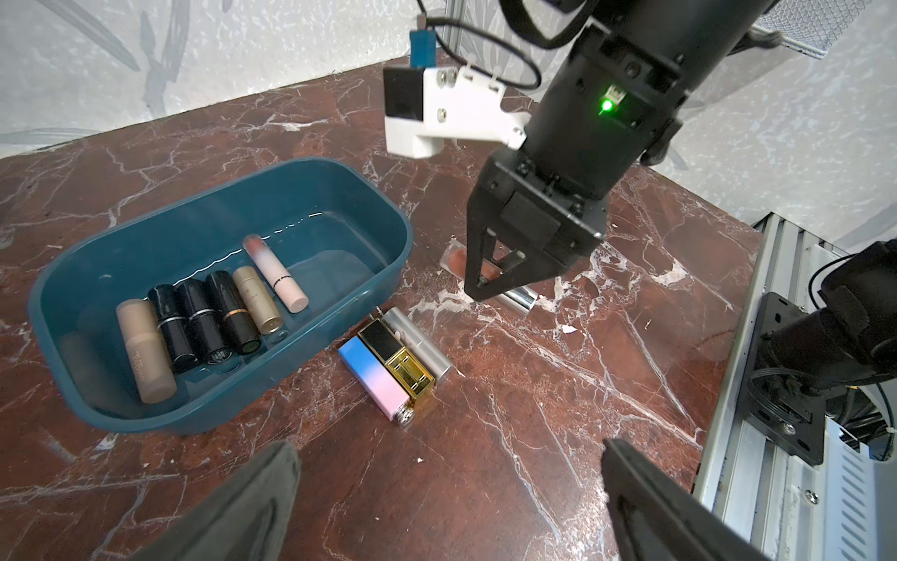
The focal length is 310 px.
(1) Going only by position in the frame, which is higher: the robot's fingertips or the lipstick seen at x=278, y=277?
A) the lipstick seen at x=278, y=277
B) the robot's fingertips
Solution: A)
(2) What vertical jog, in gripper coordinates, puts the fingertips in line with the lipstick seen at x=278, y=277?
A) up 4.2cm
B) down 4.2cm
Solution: B)
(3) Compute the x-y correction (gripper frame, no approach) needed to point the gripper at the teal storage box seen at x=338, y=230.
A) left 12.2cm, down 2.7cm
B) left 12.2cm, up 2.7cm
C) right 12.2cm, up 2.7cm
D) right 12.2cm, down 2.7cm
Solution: A)
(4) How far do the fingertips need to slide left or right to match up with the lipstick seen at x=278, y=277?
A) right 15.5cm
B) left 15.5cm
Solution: B)
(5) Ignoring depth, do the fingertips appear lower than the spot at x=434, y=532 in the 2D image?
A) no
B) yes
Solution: A)
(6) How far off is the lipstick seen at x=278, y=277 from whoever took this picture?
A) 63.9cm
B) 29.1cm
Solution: B)
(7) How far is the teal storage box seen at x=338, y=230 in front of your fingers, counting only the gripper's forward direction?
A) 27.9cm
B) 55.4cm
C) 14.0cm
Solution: A)
